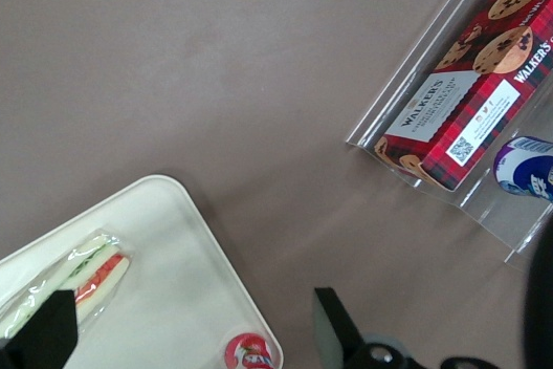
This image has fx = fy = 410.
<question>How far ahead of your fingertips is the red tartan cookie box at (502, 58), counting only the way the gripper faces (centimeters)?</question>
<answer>That'd be 17.1 cm.</answer>
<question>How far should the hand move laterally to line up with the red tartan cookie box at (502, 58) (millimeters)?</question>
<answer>Should be 225 mm right.</answer>
